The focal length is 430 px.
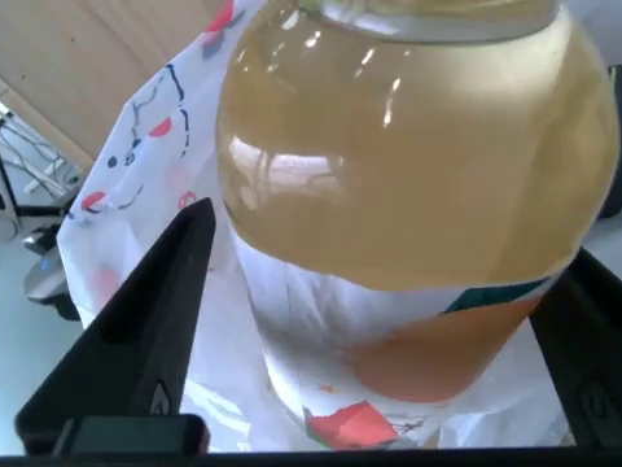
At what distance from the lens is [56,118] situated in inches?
19.15

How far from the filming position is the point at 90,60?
1.587ft

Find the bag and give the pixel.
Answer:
[152, 143]

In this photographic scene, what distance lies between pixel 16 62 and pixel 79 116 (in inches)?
3.00

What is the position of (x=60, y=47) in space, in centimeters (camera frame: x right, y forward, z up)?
(-27.6, 46.9, 20.5)

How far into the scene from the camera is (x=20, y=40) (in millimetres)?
449

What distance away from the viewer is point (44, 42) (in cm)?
46.0

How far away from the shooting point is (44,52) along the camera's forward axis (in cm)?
46.3

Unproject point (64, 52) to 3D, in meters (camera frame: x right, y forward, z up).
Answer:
(-0.273, 0.471, 0.200)

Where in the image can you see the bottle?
(410, 195)

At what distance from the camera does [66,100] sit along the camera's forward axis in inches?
19.11

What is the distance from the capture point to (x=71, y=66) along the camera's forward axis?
0.478 meters

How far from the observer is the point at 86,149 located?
515 mm
